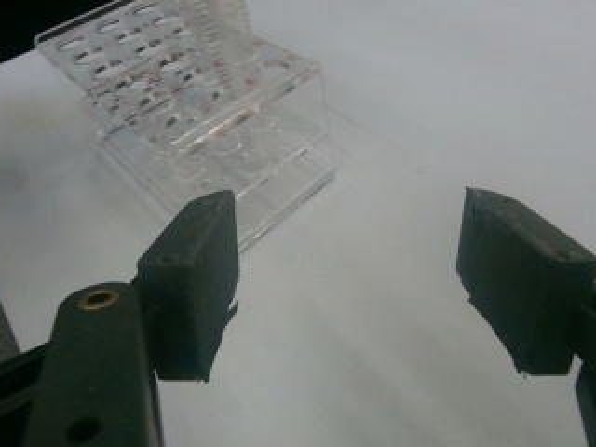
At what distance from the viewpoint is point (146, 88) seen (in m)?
0.193

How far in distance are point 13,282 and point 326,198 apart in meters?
0.174

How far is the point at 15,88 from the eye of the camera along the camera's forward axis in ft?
1.162

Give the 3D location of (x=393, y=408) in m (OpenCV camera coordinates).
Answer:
(0.037, 0.071, 0.154)

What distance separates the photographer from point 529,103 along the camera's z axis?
9.74 inches

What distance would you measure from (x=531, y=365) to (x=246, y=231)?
6.23 inches

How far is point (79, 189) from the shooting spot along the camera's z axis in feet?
0.862

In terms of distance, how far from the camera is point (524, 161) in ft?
0.719

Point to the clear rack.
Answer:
(207,112)

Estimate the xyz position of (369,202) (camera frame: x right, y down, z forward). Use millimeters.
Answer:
(39, -12, 219)

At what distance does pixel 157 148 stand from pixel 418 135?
0.156 meters

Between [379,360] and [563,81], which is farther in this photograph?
[563,81]

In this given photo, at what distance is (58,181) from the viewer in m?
0.270

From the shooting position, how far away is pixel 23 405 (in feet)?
0.211

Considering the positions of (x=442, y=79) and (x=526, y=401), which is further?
(x=442, y=79)

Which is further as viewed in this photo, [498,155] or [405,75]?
[405,75]

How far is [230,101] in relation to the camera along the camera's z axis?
0.175 m

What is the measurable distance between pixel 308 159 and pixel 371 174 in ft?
0.131
